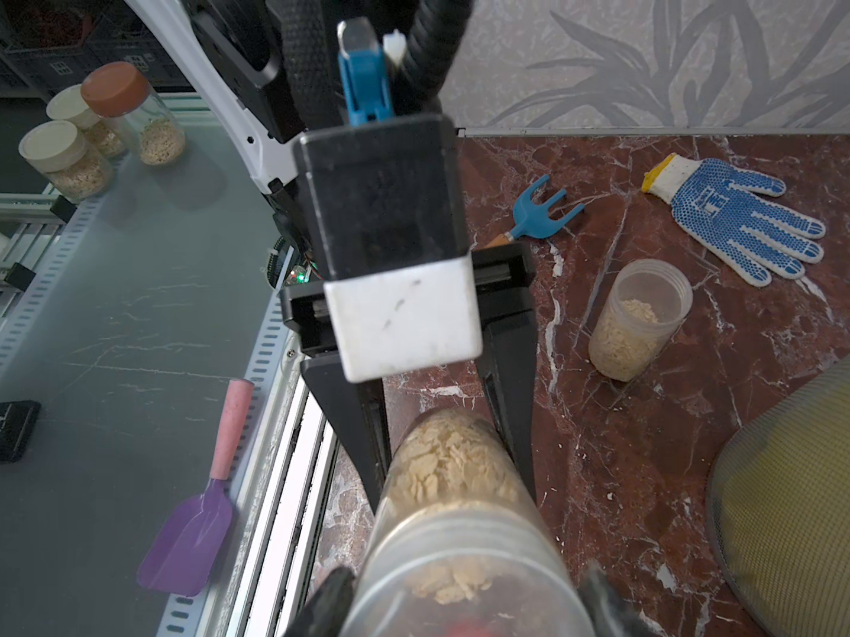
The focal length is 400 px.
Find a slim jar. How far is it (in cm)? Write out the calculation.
Pixel: (117, 92)
Edges: (115, 132), (157, 94)
Size in pixels = sqrt((157 - 115)**2 + (132 - 94)**2) = 57 px
True size ~ 8.1 cm
Distance = focal length * true size / size in pixels = 400 * 8.1 / 57 = 56.8 cm
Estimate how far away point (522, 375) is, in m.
0.156
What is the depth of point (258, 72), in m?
0.179
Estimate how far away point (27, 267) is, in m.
0.593
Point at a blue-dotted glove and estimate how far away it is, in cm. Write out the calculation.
Pixel: (752, 232)
Edges: (672, 155), (801, 261)
Size in pixels = sqrt((801 - 672)**2 + (261 - 155)**2) = 167 px
True size ~ 20.2 cm
Distance = focal length * true size / size in pixels = 400 * 20.2 / 167 = 48.4 cm
